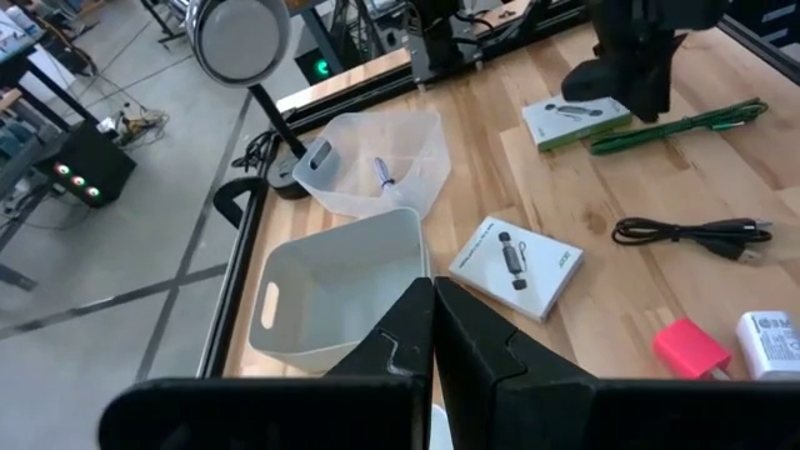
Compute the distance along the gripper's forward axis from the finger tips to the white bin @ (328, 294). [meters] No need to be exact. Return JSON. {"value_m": 0.36}
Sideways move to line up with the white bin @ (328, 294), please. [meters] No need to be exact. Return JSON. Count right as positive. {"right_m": -0.11}
